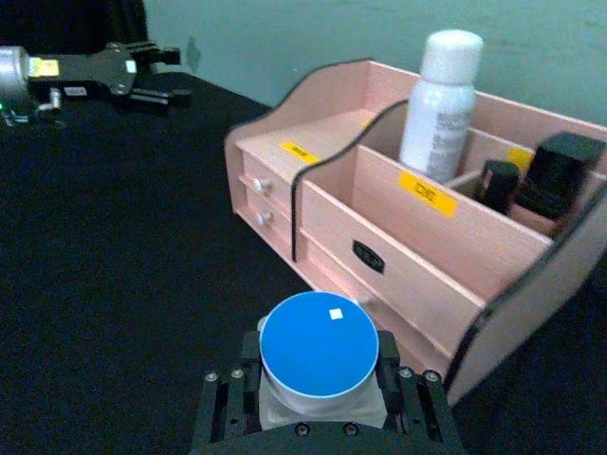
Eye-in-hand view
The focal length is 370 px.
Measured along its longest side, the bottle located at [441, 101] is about 9 centimeters.
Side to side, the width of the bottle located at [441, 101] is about 4 centimeters.
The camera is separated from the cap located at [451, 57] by 23 centimeters.
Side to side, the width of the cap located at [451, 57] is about 3 centimeters.
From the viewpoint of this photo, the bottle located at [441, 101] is 24 centimeters away.
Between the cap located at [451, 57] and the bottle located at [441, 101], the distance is 3 centimeters.
